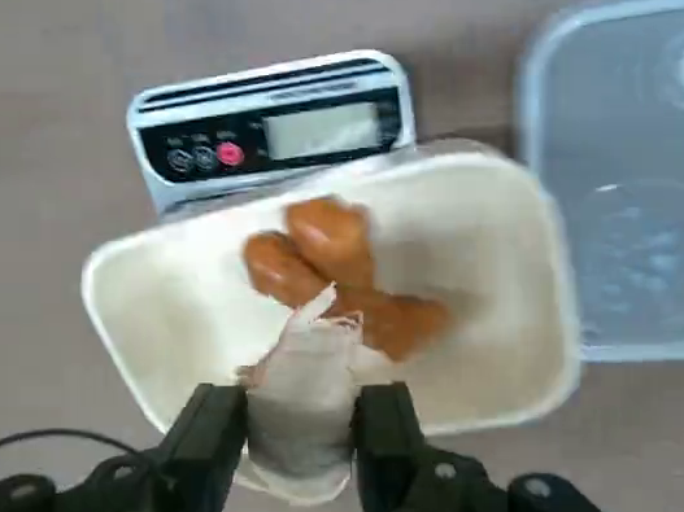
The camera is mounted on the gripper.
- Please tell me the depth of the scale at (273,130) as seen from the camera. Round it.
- The camera is 25 centimetres from the scale at (273,130).
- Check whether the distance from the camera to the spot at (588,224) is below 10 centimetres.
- No
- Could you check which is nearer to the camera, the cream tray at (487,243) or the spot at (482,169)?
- That's the spot at (482,169).
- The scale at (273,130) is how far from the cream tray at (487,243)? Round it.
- 12 centimetres
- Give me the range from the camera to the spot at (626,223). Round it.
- I'd say 26 centimetres.
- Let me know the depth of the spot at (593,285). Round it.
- Approximately 28 centimetres.
